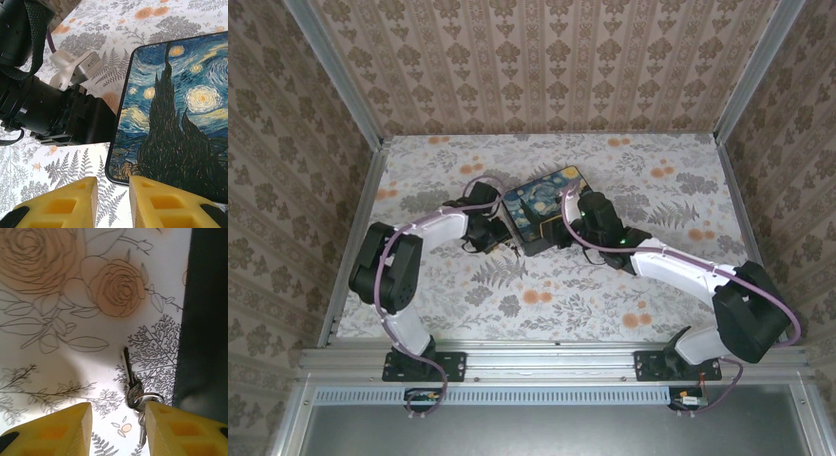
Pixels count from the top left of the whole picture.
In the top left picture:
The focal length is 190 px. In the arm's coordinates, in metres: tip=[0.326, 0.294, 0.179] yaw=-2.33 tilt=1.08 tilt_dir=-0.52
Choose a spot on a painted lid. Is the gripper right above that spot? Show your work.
Painted lid: at (195, 109)
Going straight down, the gripper lands at: (151, 204)
Gap right in the picture ~ 0.054 m
Gap up in the picture ~ 0.077 m
Picture right, in the arm's axes = (cos(yaw), sin(yaw)) = (cos(-2.33), sin(-2.33)) = (-0.688, -0.725)
Picture up, in the arm's axes = (-sin(yaw), cos(yaw)) = (0.725, -0.688)
Move = gap right * picture right + gap up * picture up = 0.054 * (-0.688, -0.725) + 0.077 * (0.725, -0.688) = (0.019, -0.092) m
New position = tip + move = (0.326, 0.294) + (0.019, -0.092) = (0.345, 0.202) m
Distance to move = sqrt(0.019**2 + (-0.092)**2) = 0.094 m
Lined up (within 0.02 m)? 0.094 >= 0.02, so no
